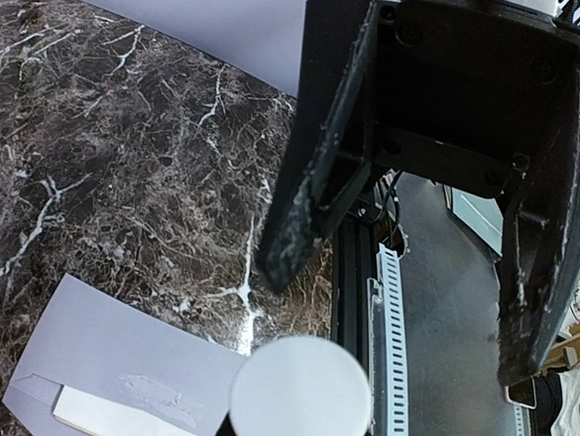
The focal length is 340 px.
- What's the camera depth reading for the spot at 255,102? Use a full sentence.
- As far as I can tell, the spot at 255,102 is 54.5 centimeters from the camera.
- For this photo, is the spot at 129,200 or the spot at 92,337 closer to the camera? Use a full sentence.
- The spot at 129,200 and the spot at 92,337 differ in depth, and the closer of them is the spot at 92,337.
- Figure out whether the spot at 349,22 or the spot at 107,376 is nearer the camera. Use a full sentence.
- In this photo, of the spot at 107,376 and the spot at 349,22, the one closer to the camera is the spot at 349,22.
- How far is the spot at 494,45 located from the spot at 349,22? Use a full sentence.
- The direct distance between the spot at 494,45 and the spot at 349,22 works out to 4.2 centimeters.
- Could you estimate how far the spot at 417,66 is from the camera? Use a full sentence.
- The z-distance from the camera to the spot at 417,66 is 10.1 centimeters.
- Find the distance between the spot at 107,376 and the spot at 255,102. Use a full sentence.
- The 3D distance between the spot at 107,376 and the spot at 255,102 comes to 46.0 centimeters.
